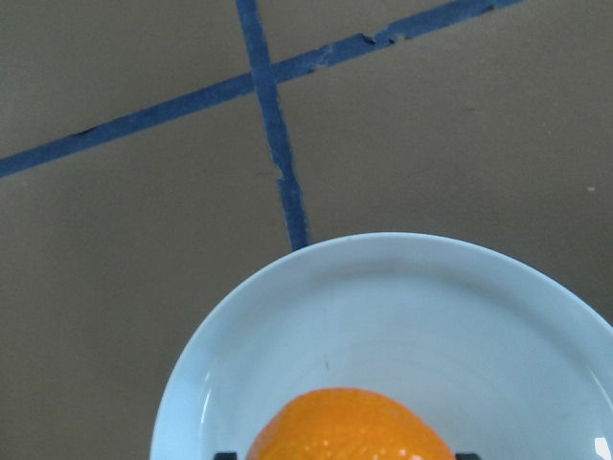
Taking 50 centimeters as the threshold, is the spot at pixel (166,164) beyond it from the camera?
no
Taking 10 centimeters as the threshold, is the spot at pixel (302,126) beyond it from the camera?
yes
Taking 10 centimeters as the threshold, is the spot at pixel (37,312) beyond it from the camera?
yes
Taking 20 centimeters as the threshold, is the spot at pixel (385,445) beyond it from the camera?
no
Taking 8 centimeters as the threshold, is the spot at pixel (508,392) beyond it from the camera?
yes
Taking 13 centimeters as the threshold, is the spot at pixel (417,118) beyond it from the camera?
yes
